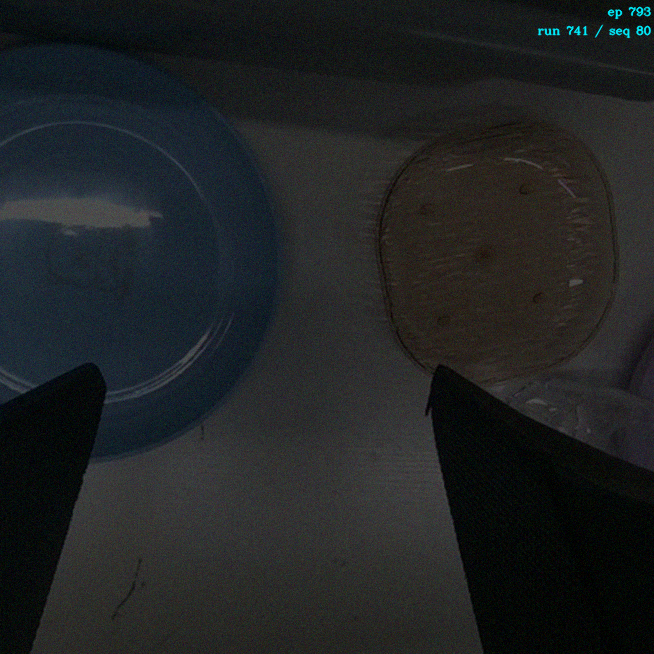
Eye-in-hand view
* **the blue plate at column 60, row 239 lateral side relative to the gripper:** Left.
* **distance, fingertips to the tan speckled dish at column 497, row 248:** 23 centimeters.
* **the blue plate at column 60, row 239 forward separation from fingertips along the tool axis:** 13 centimeters.
